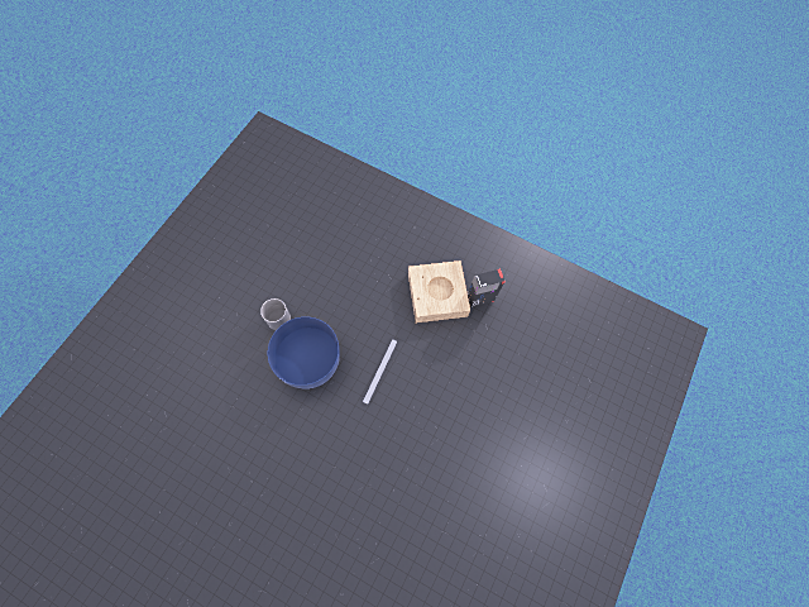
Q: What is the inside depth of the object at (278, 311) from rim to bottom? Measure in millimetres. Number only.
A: 54
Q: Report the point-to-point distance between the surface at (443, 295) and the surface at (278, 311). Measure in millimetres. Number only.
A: 339
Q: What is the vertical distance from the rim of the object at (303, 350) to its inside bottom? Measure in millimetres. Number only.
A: 52
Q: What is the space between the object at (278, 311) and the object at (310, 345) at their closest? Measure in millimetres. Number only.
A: 11
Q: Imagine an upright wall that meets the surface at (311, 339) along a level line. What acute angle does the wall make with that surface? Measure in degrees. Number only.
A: 90
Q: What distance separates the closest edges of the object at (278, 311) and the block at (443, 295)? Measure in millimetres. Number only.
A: 251
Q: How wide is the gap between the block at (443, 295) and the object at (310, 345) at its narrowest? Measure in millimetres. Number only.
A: 162
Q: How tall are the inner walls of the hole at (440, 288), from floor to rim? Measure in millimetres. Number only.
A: 13
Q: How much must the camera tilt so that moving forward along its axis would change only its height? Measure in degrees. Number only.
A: 21
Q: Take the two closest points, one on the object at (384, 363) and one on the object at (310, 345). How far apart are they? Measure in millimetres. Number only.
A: 74
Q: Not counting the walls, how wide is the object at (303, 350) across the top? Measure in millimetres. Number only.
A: 131
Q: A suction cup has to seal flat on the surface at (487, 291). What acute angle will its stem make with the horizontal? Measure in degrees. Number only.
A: 1
